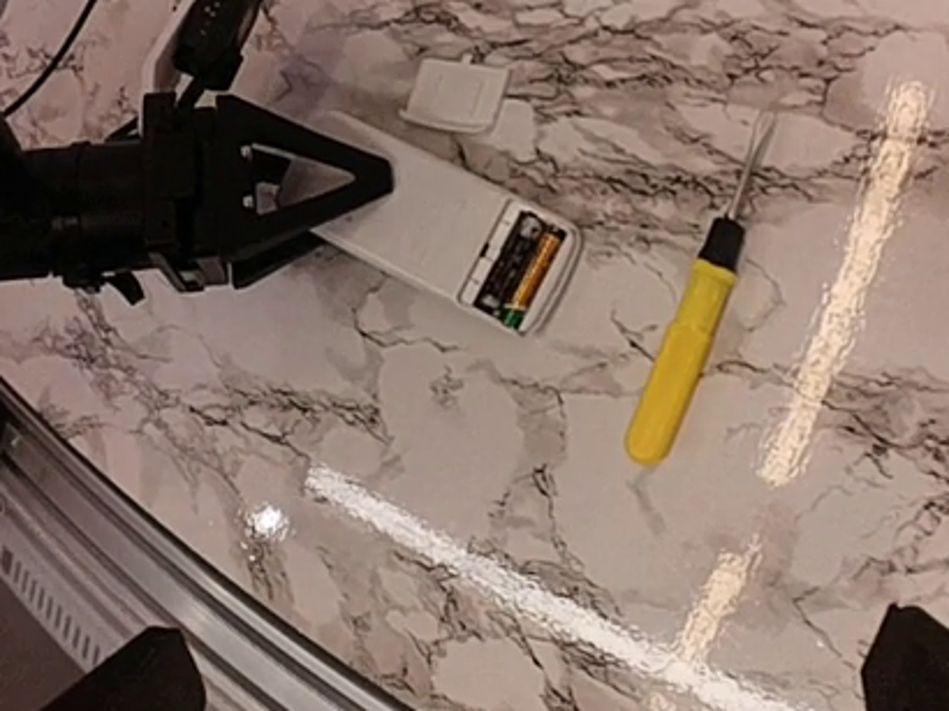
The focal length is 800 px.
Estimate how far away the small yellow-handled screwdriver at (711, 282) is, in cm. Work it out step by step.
True size ≈ 14.9 cm
Endpoints: (640, 461), (777, 119)
Apparent size = √((777 - 640)² + (461 - 119)²) = 368 px
Depth = focal length × true size / apparent size = 800 × 14.9 / 368 = 32.4 cm
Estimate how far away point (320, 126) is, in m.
0.373
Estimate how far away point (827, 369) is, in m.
0.291
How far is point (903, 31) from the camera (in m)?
0.299
